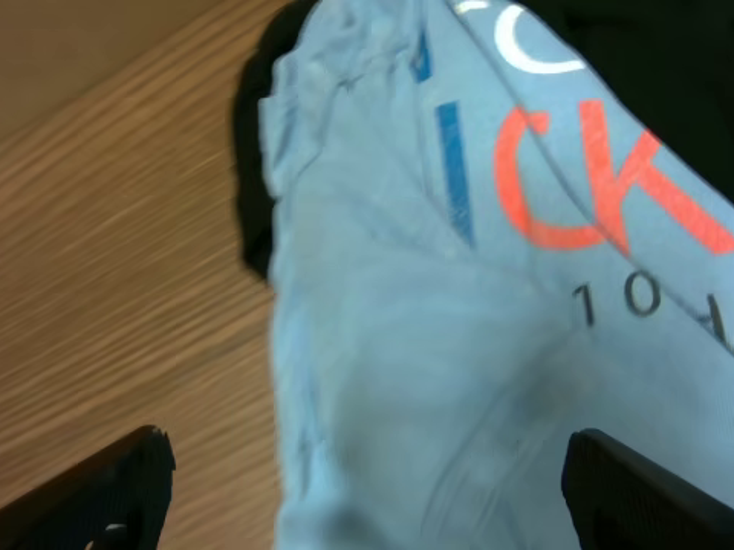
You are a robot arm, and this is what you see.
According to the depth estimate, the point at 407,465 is 168 millimetres from the camera.
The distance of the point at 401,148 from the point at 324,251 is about 47 millimetres.
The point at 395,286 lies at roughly 175 millimetres from the camera.
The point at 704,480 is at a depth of 142 millimetres.
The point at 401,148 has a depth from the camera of 177 millimetres.
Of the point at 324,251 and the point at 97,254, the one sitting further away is the point at 97,254.
